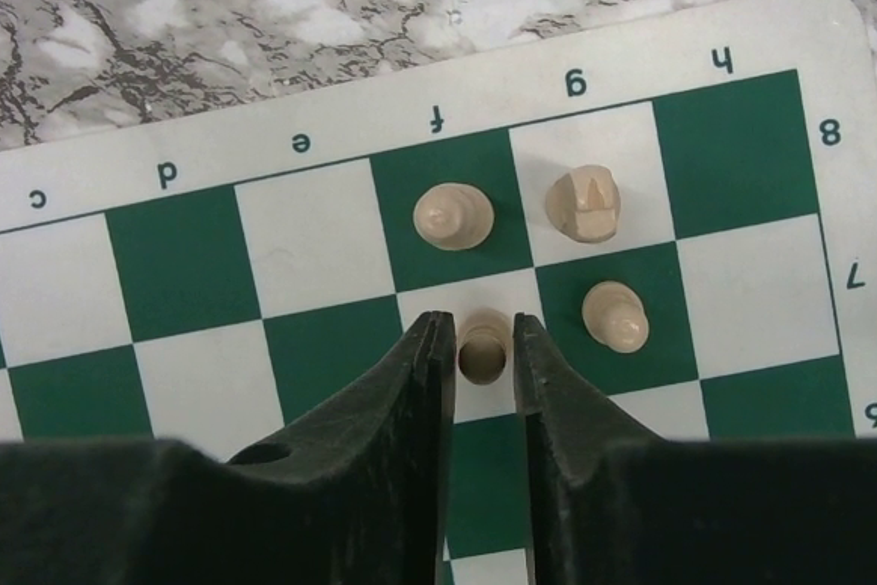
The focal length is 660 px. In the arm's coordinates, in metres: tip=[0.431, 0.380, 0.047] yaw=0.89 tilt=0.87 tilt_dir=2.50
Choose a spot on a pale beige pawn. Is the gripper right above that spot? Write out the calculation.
Pale beige pawn: at (615, 320)
Where the gripper would land: (488, 319)
Error right in the picture ≈ 0.029 m
Error up in the picture ≈ 0.002 m
Picture right, in the arm's axes = (cos(yaw), sin(yaw)) = (cos(0.89), sin(0.89)) = (0.629, 0.777)
Picture up, in the arm's axes = (-sin(yaw), cos(yaw)) = (-0.777, 0.629)
Move = error right × picture right + error up × picture up = 0.029 × (0.629, 0.777) + 0.002 × (-0.777, 0.629) = (0.017, 0.024) m
Target = tip + move = (0.431, 0.380) + (0.017, 0.024) = (0.448, 0.404) m
Length of the move = √(0.017² + 0.024²) = 0.029 m
Lined up (within 0.02 m)? 0.029 ≥ 0.02, so no
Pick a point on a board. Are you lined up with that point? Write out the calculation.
Board: at (148, 279)
Where the gripper would land: (488, 319)
Error right in the picture ≈ -0.093 m
Error up in the picture ≈ 0.011 m
Picture right, in the arm's axes = (cos(yaw), sin(yaw)) = (cos(0.89), sin(0.89)) = (0.629, 0.777)
Picture up, in the arm's axes = (-sin(yaw), cos(yaw)) = (-0.777, 0.629)
Move = error right × picture right + error up × picture up = -0.093 × (0.629, 0.777) + 0.011 × (-0.777, 0.629) = (-0.067, -0.065) m
Target = tip + move = (0.431, 0.380) + (-0.067, -0.065) = (0.364, 0.315) m
Length of the move = √((-0.067)² + (-0.065)²) = 0.093 m
Lined up (within 0.02 m)? 0.093 ≥ 0.02, so no
